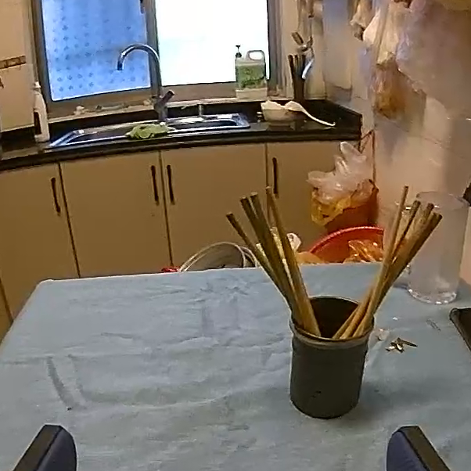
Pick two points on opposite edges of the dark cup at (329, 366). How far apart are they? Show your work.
Real size ≈ 12.3 cm
Edges: (329, 418), (331, 297)
Apparent size = √((331 - 329)² + (418 - 297)²) = 121 px
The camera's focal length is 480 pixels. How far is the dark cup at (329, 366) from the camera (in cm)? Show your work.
Distance from the camera = focal length × real size / apparent size = 480 × 12.3 / 121 = 48.8 cm
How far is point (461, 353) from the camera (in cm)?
55.5
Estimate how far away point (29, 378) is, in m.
0.547
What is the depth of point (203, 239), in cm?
175.3
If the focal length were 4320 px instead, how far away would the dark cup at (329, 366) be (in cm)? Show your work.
Distance from the camera = focal length × real size / apparent size = 4320 × 12.3 / 121 = 439.1 cm
